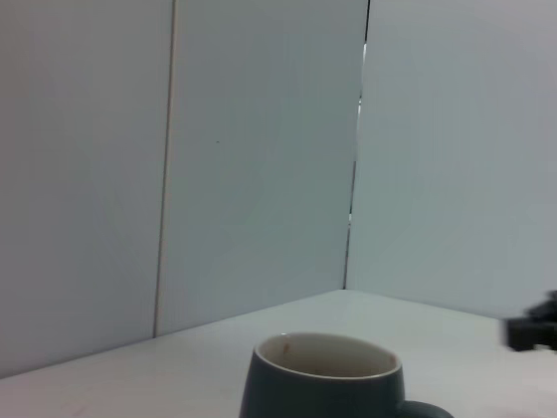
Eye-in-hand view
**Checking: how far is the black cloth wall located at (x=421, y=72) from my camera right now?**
I can't spot any black cloth wall.

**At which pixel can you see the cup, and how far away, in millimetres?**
(x=325, y=393), 290 millimeters

